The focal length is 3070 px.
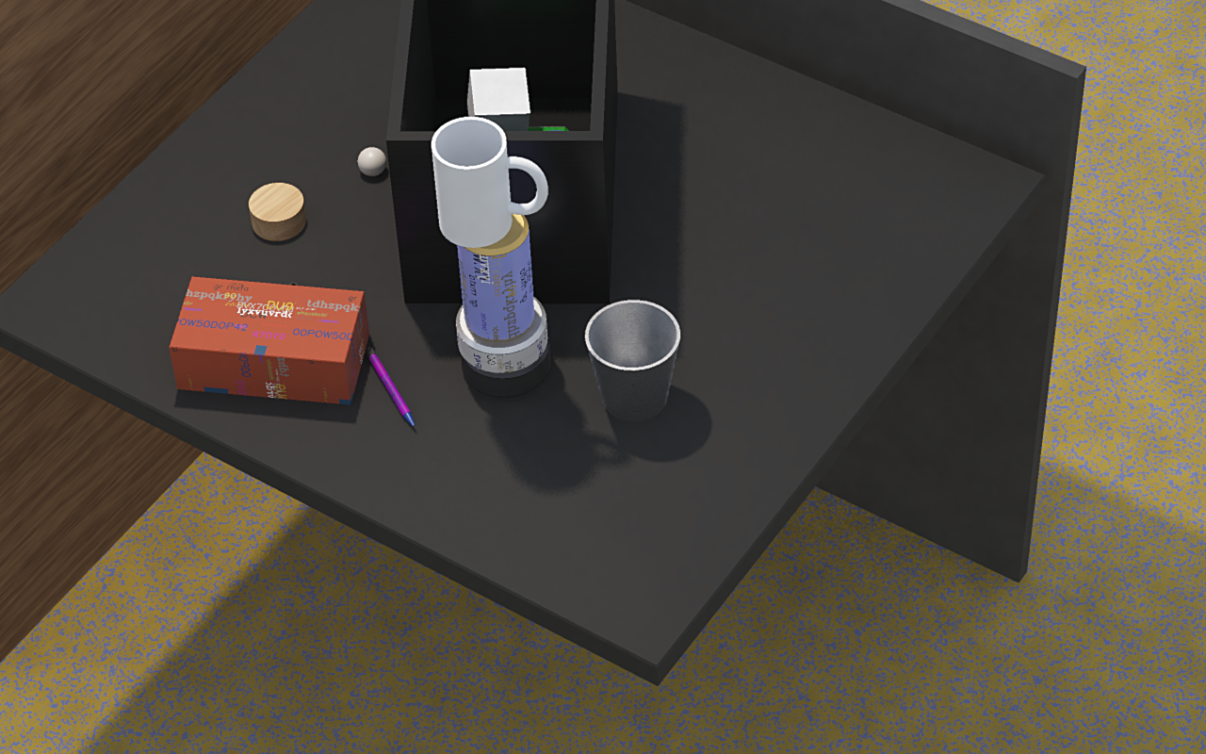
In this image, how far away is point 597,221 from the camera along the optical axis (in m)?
2.904

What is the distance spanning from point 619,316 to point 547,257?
4.36 inches

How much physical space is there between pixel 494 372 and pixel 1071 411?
1.132 m

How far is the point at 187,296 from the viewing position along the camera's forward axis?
115.26 inches

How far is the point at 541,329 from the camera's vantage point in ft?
9.435

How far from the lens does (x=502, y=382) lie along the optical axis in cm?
289.0

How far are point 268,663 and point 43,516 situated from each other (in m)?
0.309

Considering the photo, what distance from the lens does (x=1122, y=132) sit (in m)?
4.108

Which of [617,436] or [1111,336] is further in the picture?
[1111,336]

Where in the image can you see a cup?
(633, 357)

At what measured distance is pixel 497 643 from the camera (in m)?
3.574

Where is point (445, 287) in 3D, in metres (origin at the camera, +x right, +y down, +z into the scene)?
(-0.153, -0.086, 2.978)

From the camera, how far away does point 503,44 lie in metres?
3.126

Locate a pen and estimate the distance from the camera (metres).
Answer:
[389,385], 2.914 metres

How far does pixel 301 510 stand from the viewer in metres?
3.716

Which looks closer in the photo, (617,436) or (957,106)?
(617,436)

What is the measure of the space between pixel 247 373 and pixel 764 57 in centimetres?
70.4

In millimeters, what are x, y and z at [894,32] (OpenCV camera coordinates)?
(295, -349, 3115)

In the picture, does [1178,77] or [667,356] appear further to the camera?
[1178,77]
